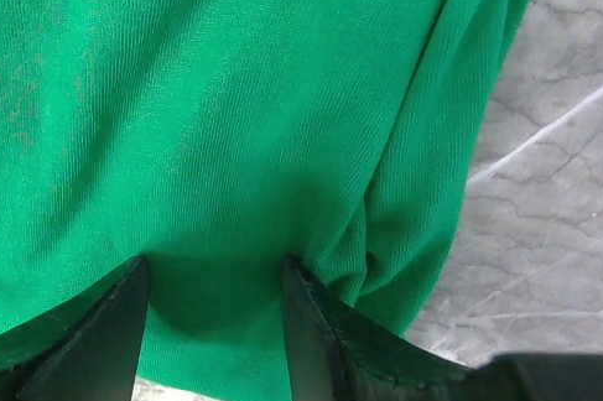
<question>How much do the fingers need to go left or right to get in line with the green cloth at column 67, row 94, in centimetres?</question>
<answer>Should be 4 centimetres left.</answer>
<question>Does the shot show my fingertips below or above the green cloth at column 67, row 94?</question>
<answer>The fingertips appear below the green cloth at column 67, row 94 in the shot.</answer>
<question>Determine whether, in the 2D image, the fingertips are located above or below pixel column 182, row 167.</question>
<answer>The fingertips appear below pixel column 182, row 167 in the 2D image.</answer>
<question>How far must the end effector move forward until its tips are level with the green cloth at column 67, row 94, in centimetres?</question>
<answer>2 centimetres ahead.</answer>
